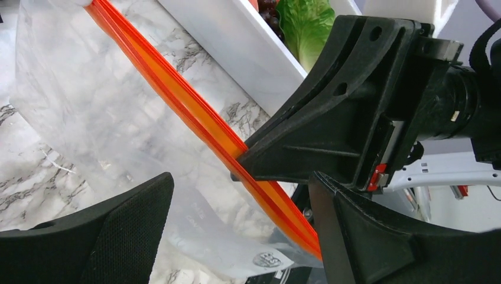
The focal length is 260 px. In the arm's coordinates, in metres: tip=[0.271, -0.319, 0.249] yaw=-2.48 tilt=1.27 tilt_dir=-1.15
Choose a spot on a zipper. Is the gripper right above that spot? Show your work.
Zipper: at (195, 113)
Spot straight below the gripper: (236, 178)
Gap right in the image ~ -0.029 m
Gap up in the image ~ 0.034 m
Image right, in the arm's axes = (cos(yaw), sin(yaw)) = (cos(-2.48), sin(-2.48)) = (-0.789, -0.614)
Image up, in the arm's axes = (-sin(yaw), cos(yaw)) = (0.614, -0.789)
Move = gap right * image right + gap up * image up = -0.029 * (-0.789, -0.614) + 0.034 * (0.614, -0.789) = (0.044, -0.009) m
Goal = tip + move = (0.271, -0.319) + (0.044, -0.009) = (0.315, -0.328) m
Length of the move = sqrt(0.044**2 + (-0.009)**2) = 0.045 m
Lined up (within 0.02 m)? 0.045 >= 0.02, so no
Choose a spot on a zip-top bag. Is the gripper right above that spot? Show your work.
Zip-top bag: at (107, 118)
Spot straight below the gripper: (236, 178)
Gap right in the image ~ -0.042 m
Gap up in the image ~ 0.105 m
Image right, in the arm's axes = (cos(yaw), sin(yaw)) = (cos(-2.48), sin(-2.48)) = (-0.789, -0.614)
Image up, in the arm's axes = (-sin(yaw), cos(yaw)) = (0.614, -0.789)
Move = gap right * image right + gap up * image up = -0.042 * (-0.789, -0.614) + 0.105 * (0.614, -0.789) = (0.098, -0.057) m
Goal = tip + move = (0.271, -0.319) + (0.098, -0.057) = (0.369, -0.376) m
Length of the move = sqrt(0.098**2 + (-0.057)**2) = 0.113 m
Lined up (within 0.02 m)? 0.113 >= 0.02, so no
